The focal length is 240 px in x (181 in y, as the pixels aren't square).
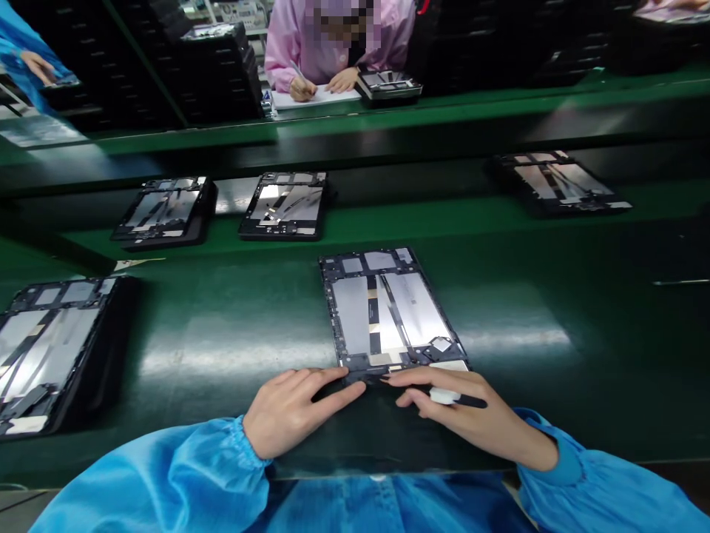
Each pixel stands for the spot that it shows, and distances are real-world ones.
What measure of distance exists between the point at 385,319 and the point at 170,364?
310 millimetres

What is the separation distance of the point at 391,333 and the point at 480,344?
12.2 cm

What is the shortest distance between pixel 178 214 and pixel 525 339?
2.148 feet

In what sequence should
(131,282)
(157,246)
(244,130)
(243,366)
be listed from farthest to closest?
(244,130) → (157,246) → (131,282) → (243,366)

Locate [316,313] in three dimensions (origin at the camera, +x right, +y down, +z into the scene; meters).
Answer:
(-0.060, 0.096, 0.356)

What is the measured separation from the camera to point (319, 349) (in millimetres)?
322

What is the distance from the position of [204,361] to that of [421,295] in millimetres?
328

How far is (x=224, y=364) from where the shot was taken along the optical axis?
0.976 ft

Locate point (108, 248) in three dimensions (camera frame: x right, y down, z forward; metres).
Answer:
(-0.471, -0.047, 0.387)

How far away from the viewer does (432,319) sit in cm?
33.4

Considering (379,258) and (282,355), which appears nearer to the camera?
(282,355)

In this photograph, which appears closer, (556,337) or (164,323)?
(164,323)

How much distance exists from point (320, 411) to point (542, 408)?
27.4 cm

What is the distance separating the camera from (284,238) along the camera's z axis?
1.383 feet

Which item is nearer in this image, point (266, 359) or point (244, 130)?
point (266, 359)

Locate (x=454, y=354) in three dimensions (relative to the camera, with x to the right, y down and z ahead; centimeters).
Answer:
(11.8, 14.1, 30.4)

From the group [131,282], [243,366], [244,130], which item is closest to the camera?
[243,366]

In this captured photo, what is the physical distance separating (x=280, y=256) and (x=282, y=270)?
0.134ft

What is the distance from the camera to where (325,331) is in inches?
13.38

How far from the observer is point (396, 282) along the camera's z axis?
0.36 metres

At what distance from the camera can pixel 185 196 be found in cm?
48.0

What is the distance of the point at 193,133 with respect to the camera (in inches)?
27.46

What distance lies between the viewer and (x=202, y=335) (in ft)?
1.04
